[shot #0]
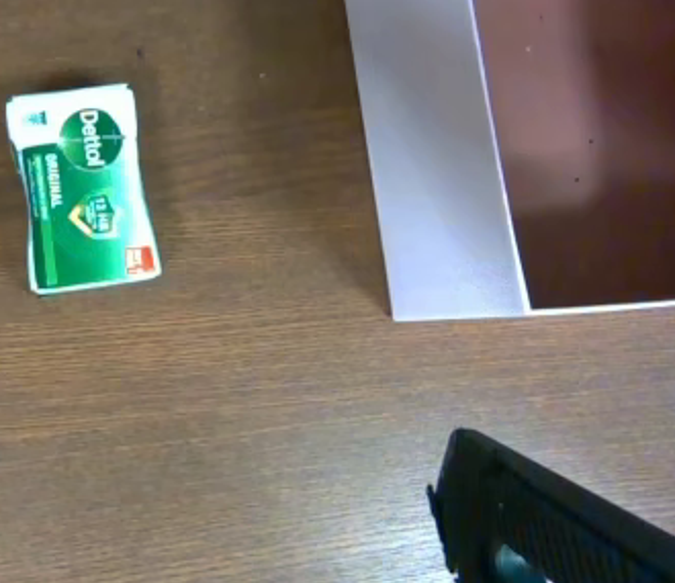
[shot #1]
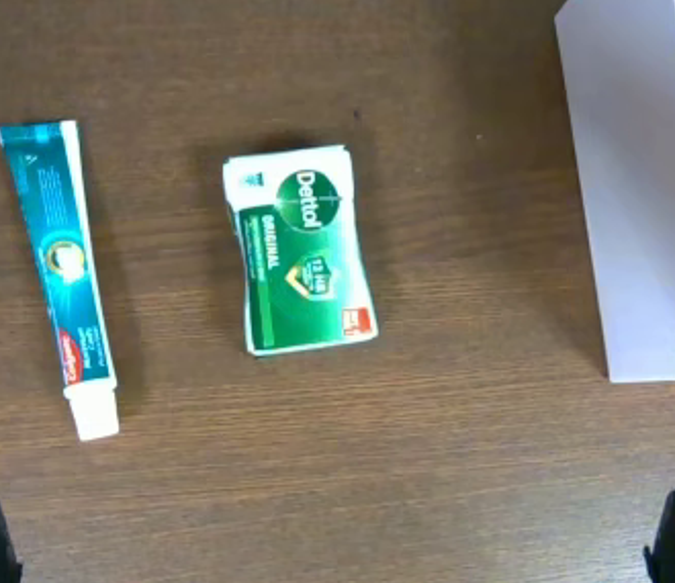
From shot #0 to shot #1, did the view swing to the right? No
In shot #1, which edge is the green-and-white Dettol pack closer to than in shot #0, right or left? Right
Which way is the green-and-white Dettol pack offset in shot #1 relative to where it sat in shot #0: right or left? Right
